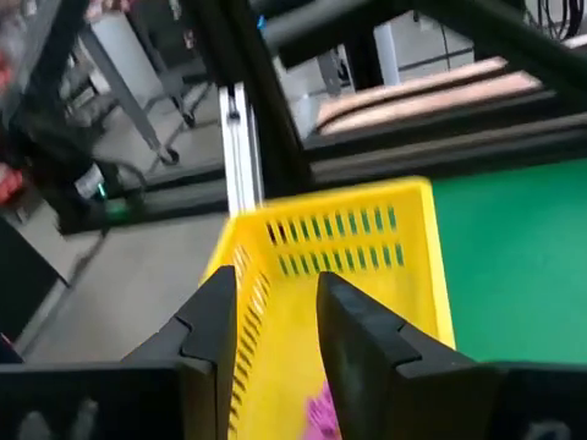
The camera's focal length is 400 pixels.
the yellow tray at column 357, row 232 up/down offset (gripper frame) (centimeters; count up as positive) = -2.6
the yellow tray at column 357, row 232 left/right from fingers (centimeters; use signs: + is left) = -5.2
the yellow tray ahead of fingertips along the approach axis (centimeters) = 10.3
